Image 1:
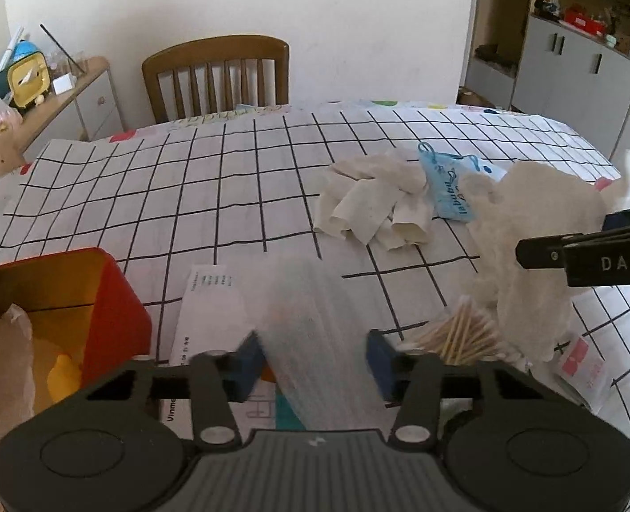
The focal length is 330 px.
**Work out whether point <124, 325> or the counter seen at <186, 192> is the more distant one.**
The counter seen at <186, 192>

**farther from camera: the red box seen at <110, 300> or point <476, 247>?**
Point <476, 247>

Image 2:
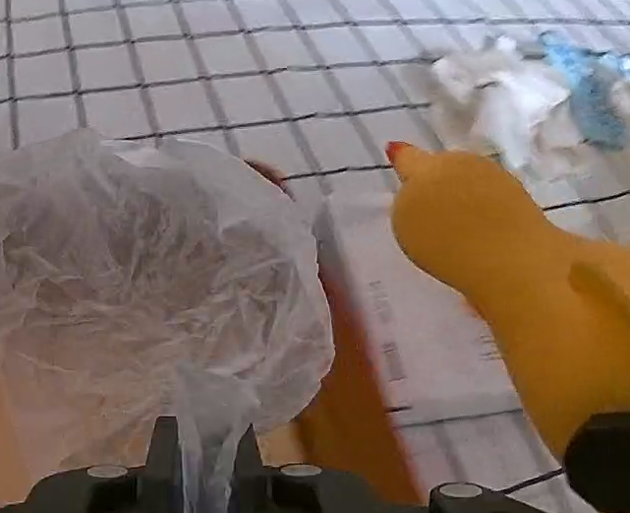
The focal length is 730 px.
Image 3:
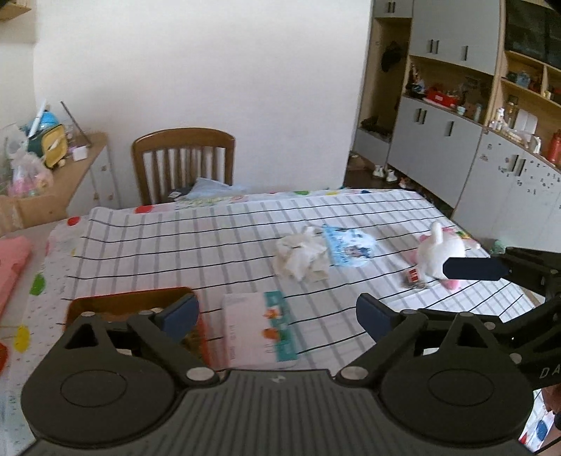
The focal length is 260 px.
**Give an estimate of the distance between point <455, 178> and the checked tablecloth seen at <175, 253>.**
227cm

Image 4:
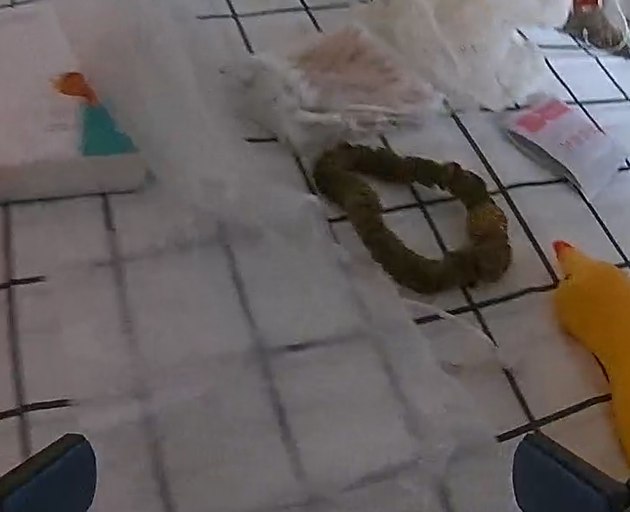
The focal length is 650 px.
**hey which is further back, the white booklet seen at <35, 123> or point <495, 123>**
Point <495, 123>

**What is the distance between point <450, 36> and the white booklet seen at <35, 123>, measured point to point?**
17cm

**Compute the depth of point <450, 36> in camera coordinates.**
26cm

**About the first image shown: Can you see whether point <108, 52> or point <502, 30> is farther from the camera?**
Point <502, 30>

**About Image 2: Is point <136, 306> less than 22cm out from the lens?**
Yes

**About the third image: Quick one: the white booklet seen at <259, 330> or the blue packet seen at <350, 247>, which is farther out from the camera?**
The blue packet

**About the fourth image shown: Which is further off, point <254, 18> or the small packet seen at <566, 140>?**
Point <254, 18>

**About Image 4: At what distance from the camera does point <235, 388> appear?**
19cm

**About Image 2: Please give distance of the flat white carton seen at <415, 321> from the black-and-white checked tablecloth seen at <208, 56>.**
23cm

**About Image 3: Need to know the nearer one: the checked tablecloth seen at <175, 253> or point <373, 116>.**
The checked tablecloth seen at <175, 253>

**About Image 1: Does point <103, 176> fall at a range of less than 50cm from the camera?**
Yes

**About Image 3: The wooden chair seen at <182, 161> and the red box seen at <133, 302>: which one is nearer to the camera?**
The red box

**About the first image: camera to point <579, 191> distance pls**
17cm

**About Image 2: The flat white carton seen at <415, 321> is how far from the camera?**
30cm

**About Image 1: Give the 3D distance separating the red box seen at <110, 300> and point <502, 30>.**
318cm

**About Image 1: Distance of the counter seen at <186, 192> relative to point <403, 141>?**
24cm

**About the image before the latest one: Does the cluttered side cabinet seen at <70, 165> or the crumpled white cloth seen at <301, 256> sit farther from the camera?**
The cluttered side cabinet

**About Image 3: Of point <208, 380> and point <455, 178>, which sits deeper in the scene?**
Point <455, 178>

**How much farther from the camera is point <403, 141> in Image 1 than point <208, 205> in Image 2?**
21cm

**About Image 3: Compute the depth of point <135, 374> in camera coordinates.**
5cm

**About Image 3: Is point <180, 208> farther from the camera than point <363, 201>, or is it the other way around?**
Point <363, 201>

